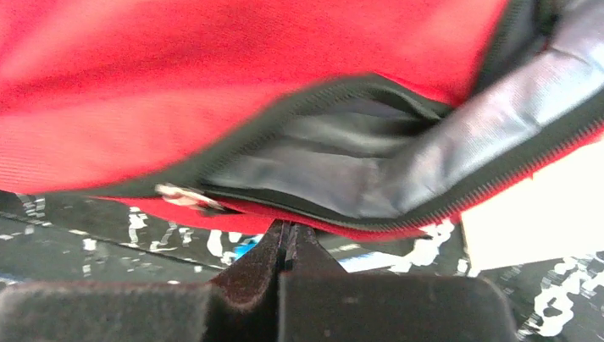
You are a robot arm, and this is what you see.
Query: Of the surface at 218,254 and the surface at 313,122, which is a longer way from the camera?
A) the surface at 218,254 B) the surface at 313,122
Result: A) the surface at 218,254
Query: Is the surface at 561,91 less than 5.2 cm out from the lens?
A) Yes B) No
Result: B) No
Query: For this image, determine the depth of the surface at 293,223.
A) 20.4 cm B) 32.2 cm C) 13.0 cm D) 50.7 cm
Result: C) 13.0 cm
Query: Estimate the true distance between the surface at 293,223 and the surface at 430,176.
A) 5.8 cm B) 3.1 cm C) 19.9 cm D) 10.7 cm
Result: A) 5.8 cm
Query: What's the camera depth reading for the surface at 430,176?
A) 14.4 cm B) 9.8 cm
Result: A) 14.4 cm
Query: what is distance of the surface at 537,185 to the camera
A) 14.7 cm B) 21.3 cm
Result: B) 21.3 cm
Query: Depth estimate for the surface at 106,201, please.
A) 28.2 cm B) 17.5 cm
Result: A) 28.2 cm
